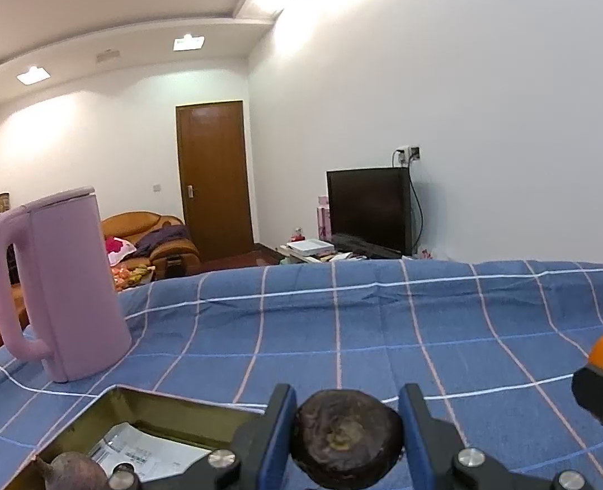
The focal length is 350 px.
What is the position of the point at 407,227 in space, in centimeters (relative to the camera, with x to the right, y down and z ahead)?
(50.5, -9.1, 159.5)

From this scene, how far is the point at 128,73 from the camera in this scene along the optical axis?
3560mm

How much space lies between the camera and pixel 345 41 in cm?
203.9

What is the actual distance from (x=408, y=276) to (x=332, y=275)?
0.093 metres

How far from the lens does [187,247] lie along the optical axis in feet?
10.453

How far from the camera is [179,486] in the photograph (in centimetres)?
6.0

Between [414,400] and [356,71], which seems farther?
[356,71]

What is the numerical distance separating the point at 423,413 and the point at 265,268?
0.372m

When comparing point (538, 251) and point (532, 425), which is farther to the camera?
point (538, 251)

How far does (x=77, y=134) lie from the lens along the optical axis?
339.3cm

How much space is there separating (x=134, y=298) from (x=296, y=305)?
0.254 metres

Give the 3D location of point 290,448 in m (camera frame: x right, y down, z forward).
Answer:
(-0.005, 0.062, 0.093)

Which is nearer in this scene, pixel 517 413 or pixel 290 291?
pixel 517 413

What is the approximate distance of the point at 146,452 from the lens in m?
0.206

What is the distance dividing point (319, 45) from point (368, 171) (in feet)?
4.438

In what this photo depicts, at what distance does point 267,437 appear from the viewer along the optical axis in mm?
81

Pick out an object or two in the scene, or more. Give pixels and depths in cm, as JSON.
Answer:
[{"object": "tin", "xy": [144, 406], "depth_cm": 22.3}, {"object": "dark fruit", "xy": [346, 442], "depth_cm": 8.8}]

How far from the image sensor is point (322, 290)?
40.7 centimetres
